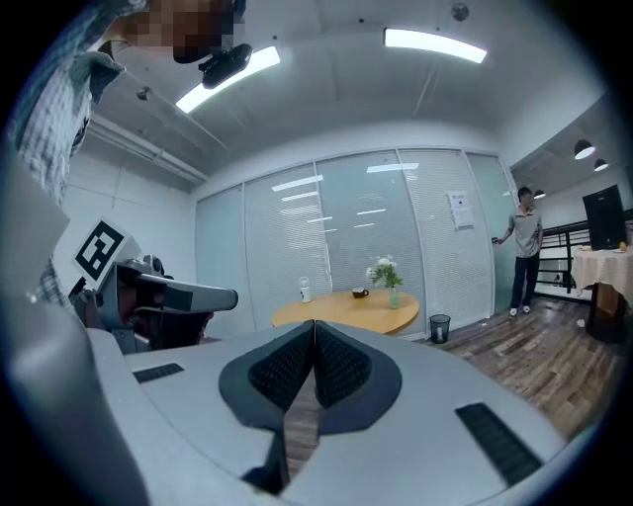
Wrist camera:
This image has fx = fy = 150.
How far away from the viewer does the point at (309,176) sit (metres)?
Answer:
Approx. 1.80 m.
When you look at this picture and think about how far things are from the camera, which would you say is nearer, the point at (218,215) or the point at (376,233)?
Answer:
The point at (376,233).
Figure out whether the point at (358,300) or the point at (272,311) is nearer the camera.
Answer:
The point at (358,300).
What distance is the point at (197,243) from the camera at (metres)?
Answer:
Approx. 2.12 m.
